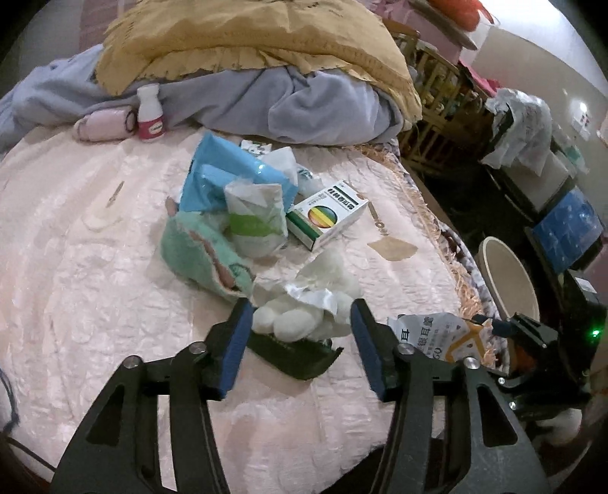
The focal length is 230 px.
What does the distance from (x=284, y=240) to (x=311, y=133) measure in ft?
0.647

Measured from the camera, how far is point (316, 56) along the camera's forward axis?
0.297 m

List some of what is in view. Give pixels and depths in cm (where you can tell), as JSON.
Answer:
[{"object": "yellow blanket", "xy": [258, 38]}, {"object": "green packet", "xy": [201, 258], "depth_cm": 18.9}, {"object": "white medicine box", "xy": [327, 213], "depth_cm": 27.2}, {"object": "blue packet", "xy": [228, 175], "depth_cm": 22.8}, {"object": "clear wrapper", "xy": [255, 217]}, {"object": "dark wrapper", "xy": [296, 353], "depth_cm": 16.2}]

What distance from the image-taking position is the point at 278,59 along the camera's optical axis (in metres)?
0.304

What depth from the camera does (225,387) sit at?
68 mm

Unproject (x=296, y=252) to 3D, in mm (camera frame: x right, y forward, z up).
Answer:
(-4, 266, -5)

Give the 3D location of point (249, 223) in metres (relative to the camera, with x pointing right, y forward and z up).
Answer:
(-0.049, 0.221, 0.024)

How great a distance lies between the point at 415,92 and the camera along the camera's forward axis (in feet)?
1.242

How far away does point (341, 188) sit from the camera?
30.0 centimetres

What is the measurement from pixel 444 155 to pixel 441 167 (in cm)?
8.8

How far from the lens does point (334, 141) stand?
376 mm

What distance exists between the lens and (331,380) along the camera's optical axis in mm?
175

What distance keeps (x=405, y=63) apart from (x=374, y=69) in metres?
0.132

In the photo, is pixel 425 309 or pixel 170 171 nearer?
pixel 425 309

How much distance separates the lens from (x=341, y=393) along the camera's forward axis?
0.551ft

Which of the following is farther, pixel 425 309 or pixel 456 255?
pixel 456 255

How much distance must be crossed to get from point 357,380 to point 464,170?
143.9 centimetres

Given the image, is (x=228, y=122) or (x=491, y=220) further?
(x=491, y=220)
